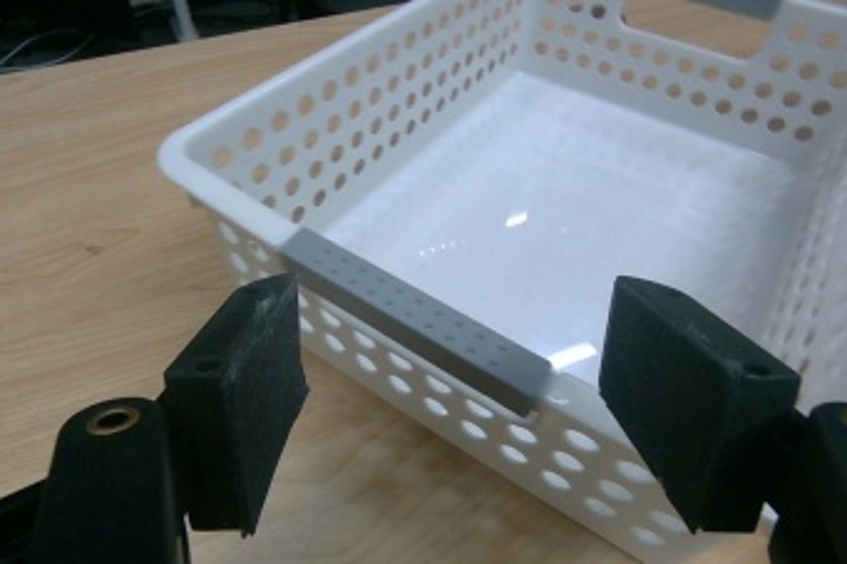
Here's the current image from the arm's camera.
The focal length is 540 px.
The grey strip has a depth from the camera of 13.4 cm.
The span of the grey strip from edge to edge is 1.5 cm.
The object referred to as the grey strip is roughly 7.8 cm long.
